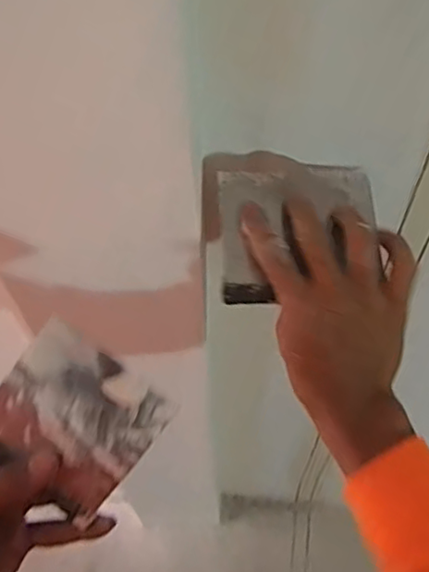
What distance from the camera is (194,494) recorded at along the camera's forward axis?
1.430 m

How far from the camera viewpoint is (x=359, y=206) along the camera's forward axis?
47.4 centimetres

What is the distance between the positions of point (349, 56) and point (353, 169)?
0.360 ft

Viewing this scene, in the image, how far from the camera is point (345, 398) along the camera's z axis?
42.6cm

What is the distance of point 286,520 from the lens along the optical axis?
141.2 centimetres

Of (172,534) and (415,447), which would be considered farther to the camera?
(172,534)

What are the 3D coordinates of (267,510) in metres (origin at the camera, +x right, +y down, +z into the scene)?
(0.116, 0.489, 1.420)

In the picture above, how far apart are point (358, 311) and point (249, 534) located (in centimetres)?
112.2

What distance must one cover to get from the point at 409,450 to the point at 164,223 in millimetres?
252

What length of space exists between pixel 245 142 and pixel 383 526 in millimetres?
284

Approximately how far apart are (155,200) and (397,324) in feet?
0.708

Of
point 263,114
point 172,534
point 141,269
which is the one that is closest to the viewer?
point 263,114

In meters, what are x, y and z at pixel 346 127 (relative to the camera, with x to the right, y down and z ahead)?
(0.096, -0.115, 0.449)

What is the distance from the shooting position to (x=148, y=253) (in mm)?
530

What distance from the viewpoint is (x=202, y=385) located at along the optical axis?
142.3 centimetres

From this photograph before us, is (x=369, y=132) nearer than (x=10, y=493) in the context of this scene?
No

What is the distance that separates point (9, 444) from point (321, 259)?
236 millimetres

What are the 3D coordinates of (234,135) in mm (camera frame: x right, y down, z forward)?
(15, -115, 468)

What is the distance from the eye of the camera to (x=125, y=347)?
1.759ft

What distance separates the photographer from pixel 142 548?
1407 mm

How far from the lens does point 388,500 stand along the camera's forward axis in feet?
1.342

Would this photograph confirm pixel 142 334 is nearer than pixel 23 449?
No

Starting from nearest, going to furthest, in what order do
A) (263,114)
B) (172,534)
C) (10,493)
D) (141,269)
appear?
(10,493) → (263,114) → (141,269) → (172,534)
